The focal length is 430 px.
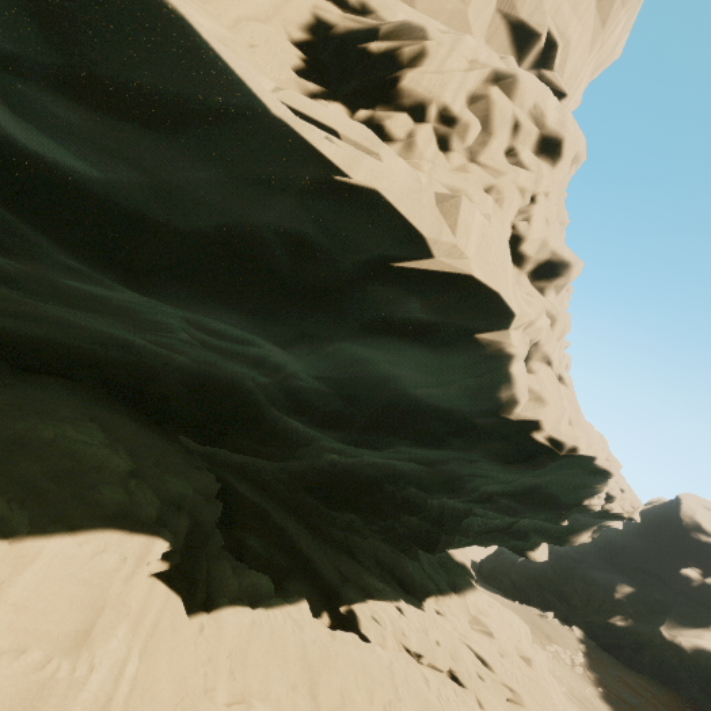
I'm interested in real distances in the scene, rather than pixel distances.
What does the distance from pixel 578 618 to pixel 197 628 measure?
174 feet

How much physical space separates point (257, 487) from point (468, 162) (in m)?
14.7

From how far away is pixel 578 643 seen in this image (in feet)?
141

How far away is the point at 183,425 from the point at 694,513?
64.2 m

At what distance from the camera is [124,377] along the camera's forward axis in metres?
11.3

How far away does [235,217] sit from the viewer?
3.71 m

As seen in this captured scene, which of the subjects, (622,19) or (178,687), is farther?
(622,19)

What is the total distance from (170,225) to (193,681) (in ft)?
24.9

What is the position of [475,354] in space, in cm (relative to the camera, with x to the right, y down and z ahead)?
(152, -2, 552)

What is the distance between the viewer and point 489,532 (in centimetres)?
2320

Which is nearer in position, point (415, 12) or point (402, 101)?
point (402, 101)

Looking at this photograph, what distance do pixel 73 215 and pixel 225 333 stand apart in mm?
2709

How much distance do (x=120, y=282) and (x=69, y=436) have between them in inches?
226

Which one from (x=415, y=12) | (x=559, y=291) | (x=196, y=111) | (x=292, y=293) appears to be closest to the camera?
(x=196, y=111)

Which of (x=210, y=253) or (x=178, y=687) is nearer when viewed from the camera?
(x=210, y=253)

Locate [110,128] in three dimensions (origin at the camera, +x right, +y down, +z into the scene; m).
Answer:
(-1.48, -1.38, 2.51)

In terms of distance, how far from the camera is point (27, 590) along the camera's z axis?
5360 millimetres

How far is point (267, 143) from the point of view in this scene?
8.89 feet

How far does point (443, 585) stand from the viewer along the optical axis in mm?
22436

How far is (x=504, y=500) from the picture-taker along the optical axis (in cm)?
1426

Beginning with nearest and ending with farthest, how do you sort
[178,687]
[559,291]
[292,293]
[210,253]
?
[210,253], [292,293], [178,687], [559,291]

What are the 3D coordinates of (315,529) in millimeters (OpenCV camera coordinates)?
(-1716, 7381, 19043)

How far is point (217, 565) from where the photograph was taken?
1053cm
